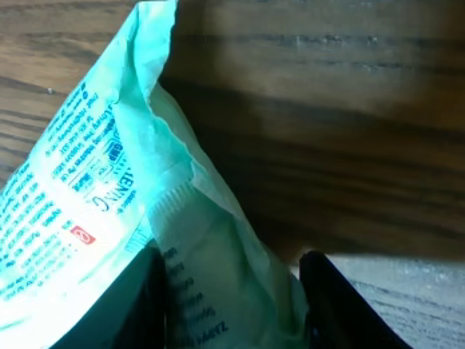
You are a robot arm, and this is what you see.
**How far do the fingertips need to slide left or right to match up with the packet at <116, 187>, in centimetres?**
Left 2.7 cm

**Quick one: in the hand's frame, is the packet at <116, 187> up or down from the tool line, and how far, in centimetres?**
Up 1.8 cm

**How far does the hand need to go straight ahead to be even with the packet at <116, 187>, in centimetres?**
Roughly 0.6 cm

